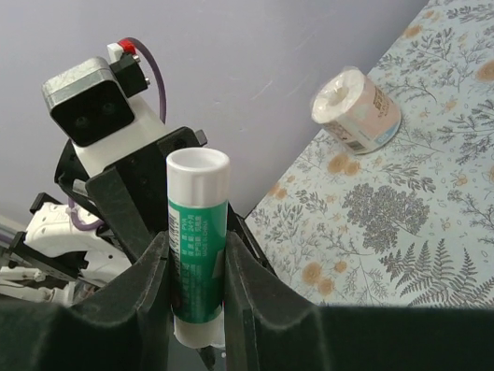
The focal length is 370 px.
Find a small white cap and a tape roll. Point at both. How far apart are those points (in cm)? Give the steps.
Small white cap: pixel (197, 170), depth: about 10.5 cm
Tape roll: pixel (355, 111), depth: about 57.8 cm
Offset across the image: about 27.1 cm
Depth offset = 57.8 - 10.5 = 47.3 cm
Straight-line distance = sqrt(offset across the image^2 + depth offset^2) = sqrt(27.1^2 + 47.3^2) = 54.5 cm
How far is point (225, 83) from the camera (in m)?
0.756
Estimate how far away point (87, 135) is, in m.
0.226
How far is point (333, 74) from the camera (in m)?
0.790
